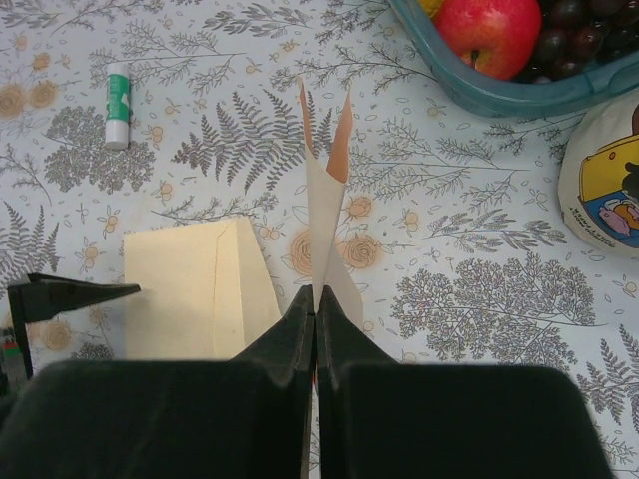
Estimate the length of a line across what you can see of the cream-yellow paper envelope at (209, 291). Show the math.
True size: about 13.5 cm
Endpoints: (127, 303), (271, 283)
Size in the image = sqrt((271 - 127)^2 + (303 - 283)^2) = 145 px
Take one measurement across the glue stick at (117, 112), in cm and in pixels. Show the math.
True size: about 8.6 cm
Endpoints: (116, 149), (119, 63)
Size in the image = sqrt((119 - 116)^2 + (149 - 63)^2) = 86 px
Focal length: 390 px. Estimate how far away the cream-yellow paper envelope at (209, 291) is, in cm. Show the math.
Depth = focal length * true size / size in the image = 390 * 13.5 / 145 = 36.3 cm
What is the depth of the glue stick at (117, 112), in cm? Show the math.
Depth = focal length * true size / size in the image = 390 * 8.6 / 86 = 39.0 cm
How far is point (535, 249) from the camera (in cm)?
31.4
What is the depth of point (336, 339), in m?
0.093
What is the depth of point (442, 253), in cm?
32.4
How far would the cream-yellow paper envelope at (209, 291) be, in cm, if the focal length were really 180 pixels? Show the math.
Depth = focal length * true size / size in the image = 180 * 13.5 / 145 = 16.8 cm
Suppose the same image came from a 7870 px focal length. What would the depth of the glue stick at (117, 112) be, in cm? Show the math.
Depth = focal length * true size / size in the image = 7870 * 8.6 / 86 = 787.0 cm
